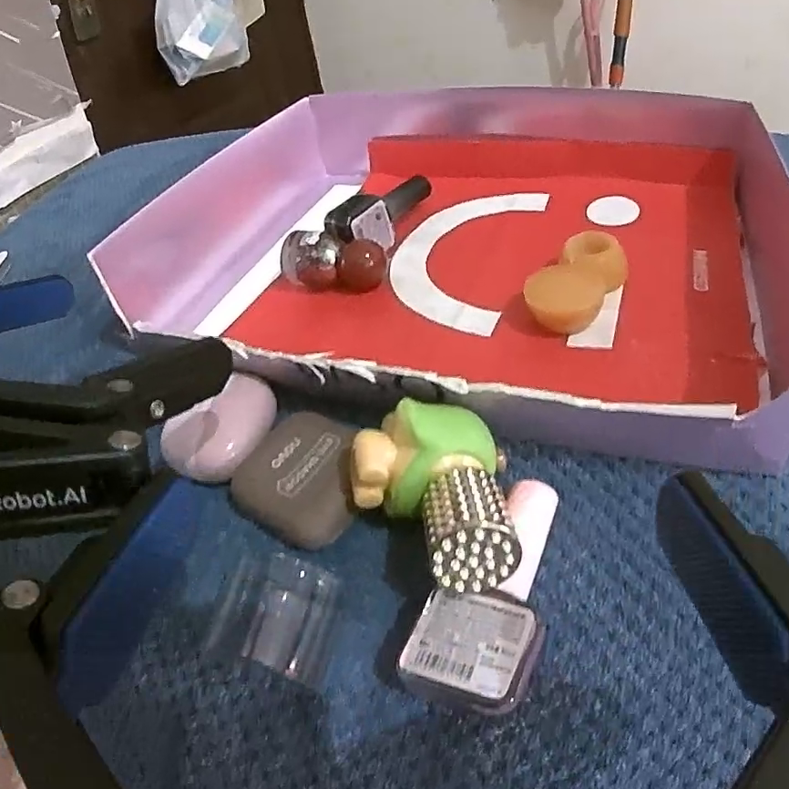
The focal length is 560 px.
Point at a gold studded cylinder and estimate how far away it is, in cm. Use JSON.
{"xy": [476, 553], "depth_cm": 14.2}
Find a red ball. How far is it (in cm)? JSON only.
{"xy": [364, 261], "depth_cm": 29.2}
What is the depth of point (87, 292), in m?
0.358
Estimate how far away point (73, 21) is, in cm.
73.4
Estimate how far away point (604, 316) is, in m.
0.254
